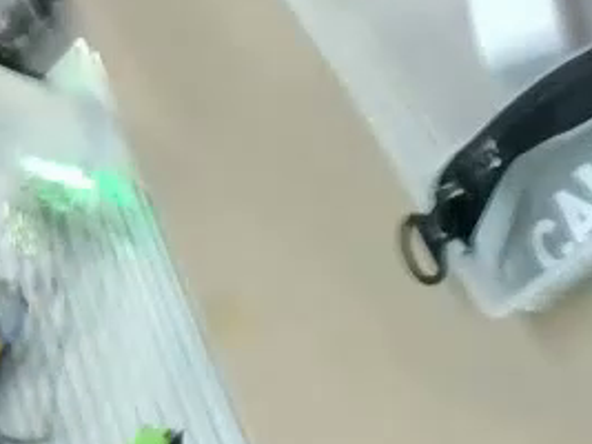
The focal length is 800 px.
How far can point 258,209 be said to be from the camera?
23.32 inches

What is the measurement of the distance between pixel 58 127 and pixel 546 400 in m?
0.643

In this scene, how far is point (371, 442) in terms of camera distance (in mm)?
492

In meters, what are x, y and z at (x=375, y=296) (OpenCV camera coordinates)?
(0.052, 0.048, 0.518)

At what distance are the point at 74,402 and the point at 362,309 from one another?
1.511 feet

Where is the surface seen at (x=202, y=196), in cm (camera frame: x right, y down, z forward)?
(-7.4, -2.0, 63.0)

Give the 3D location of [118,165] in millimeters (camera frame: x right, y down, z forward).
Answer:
(-202, -64, 897)

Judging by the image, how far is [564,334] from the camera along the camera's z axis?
437 millimetres

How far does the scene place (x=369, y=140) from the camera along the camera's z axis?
54.8 cm

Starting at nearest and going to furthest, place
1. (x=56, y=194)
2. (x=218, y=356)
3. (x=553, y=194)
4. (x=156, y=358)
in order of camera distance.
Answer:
(x=553, y=194), (x=218, y=356), (x=156, y=358), (x=56, y=194)

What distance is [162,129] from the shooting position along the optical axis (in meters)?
0.676

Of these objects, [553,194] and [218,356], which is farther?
[218,356]

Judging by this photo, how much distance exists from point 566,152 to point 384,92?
155 millimetres

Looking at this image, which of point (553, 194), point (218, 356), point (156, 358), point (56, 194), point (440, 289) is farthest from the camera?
point (56, 194)

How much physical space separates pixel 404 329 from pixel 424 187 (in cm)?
10.0

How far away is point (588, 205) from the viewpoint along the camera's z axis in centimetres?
40.4

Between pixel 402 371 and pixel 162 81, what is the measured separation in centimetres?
34.9

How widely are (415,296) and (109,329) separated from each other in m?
0.444

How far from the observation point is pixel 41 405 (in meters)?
0.886

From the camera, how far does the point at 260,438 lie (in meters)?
0.543

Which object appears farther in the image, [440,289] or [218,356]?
[218,356]

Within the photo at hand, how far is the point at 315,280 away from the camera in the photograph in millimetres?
547

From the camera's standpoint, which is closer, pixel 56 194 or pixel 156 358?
pixel 156 358
